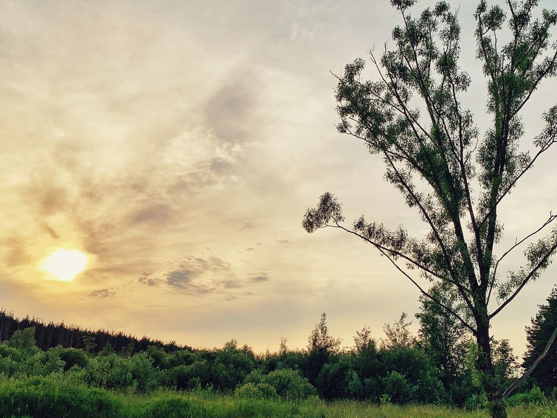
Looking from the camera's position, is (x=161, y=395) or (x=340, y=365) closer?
(x=161, y=395)

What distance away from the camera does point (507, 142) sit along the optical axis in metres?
13.9

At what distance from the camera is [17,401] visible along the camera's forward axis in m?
18.3

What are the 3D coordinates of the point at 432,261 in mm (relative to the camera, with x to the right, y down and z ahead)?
(4796, 1640, 13352)

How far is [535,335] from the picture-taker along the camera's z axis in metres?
54.3

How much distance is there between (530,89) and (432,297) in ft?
24.2

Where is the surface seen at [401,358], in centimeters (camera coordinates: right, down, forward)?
(978, 1187, 3351)

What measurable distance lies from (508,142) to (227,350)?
96.7 feet

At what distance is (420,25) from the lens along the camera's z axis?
1496 cm

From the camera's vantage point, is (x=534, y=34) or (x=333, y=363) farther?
(x=333, y=363)

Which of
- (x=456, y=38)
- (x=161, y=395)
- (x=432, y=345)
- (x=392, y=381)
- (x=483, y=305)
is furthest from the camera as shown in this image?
(x=432, y=345)

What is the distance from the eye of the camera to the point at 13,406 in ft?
59.5

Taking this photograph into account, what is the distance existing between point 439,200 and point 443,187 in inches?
16.1

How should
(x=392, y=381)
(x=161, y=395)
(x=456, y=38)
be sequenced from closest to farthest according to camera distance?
1. (x=456, y=38)
2. (x=161, y=395)
3. (x=392, y=381)

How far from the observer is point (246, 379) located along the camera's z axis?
30.7 metres

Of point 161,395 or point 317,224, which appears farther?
point 161,395

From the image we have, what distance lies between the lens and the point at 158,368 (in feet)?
111

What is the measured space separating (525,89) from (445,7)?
3862 millimetres

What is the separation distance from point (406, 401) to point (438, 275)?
21.1m

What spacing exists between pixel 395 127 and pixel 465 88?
2717 mm

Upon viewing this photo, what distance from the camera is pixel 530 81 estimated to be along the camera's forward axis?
1396 cm

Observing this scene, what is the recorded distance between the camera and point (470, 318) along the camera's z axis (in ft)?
41.6

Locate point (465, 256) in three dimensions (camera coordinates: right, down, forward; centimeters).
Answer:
(563, 144, 1287)
